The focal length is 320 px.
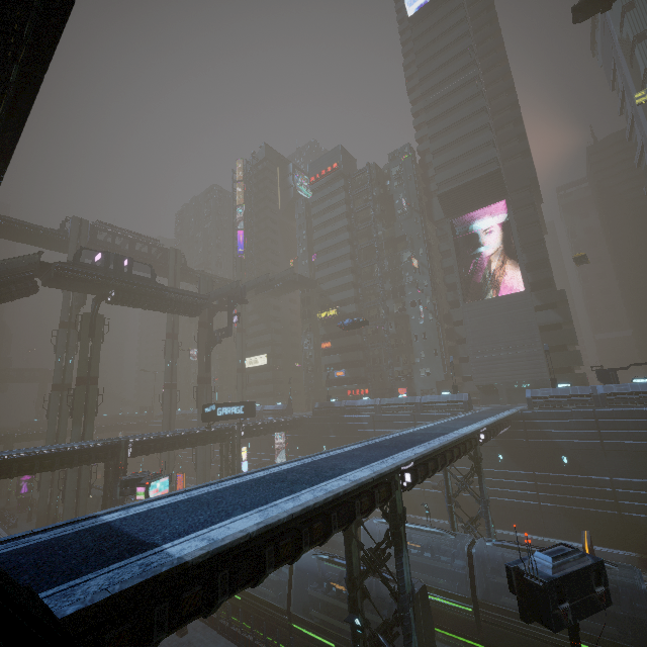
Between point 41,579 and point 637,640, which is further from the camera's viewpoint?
point 637,640

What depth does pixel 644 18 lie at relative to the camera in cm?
4769

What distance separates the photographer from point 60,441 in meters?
44.2

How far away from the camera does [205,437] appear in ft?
128

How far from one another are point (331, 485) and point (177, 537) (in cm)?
453

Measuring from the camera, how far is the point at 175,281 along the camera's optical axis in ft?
203

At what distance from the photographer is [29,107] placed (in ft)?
32.5

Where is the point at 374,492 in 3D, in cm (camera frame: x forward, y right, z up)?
(1208, 191, -632)

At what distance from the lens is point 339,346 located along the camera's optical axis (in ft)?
203

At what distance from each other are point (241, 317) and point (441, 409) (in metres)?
48.1

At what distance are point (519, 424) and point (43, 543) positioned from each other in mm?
38524

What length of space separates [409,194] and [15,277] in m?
57.8

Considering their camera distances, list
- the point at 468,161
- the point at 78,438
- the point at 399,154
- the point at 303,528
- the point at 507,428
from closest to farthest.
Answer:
the point at 303,528 < the point at 507,428 < the point at 78,438 < the point at 468,161 < the point at 399,154

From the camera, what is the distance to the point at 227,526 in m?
7.12

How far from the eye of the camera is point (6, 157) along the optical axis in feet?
38.4

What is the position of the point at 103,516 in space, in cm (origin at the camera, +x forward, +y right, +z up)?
(852, -579, -507)

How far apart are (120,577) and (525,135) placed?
67592mm

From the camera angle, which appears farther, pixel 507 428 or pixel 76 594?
pixel 507 428

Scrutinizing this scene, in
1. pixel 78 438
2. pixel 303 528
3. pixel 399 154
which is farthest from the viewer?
pixel 399 154

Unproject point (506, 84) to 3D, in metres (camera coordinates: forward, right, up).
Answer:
(53.38, 30.27, 39.45)

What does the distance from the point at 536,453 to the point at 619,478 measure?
247 inches

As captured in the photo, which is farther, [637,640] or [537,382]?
[537,382]

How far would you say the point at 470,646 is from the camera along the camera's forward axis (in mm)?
20141
